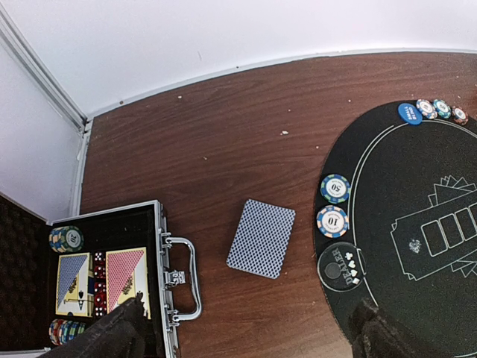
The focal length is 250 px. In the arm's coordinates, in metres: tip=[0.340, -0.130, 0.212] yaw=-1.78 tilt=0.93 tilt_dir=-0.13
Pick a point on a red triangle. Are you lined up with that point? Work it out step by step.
Red triangle: pixel (121, 265)
Where the gripper would land if lowered straight down: (266, 313)
Gap right in the image: about -0.181 m
Gap up in the image: about 0.049 m
Image right, in the arm's axes = (cos(yaw), sin(yaw)) = (cos(-1.78), sin(-1.78)) = (-0.208, -0.978)
Image up, in the arm's axes = (-sin(yaw), cos(yaw)) = (0.978, -0.208)
Move = gap right * image right + gap up * image up = -0.181 * (-0.208, -0.978) + 0.049 * (0.978, -0.208) = (0.086, 0.167) m
New position = tip + move = (0.340, -0.130) + (0.086, 0.167) = (0.426, 0.037) m
Length of the move = sqrt(0.086^2 + 0.167^2) = 0.188 m
Lined up (within 0.02 m)? 0.188 >= 0.02, so no
